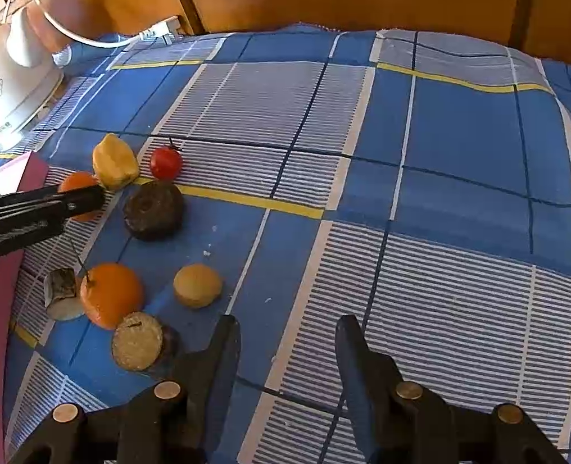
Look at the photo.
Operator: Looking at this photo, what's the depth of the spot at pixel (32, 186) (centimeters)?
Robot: 26.8 centimeters, roughly.
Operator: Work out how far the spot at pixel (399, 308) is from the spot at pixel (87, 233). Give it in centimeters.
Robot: Around 23.3 centimeters.
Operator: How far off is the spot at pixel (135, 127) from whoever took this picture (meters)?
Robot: 0.296 meters.
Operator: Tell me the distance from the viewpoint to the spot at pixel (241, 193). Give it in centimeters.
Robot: Estimated at 23.2 centimeters.
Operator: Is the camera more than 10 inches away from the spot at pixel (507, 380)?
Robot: no
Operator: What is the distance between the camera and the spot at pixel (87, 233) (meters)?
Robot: Looks like 0.244 meters.
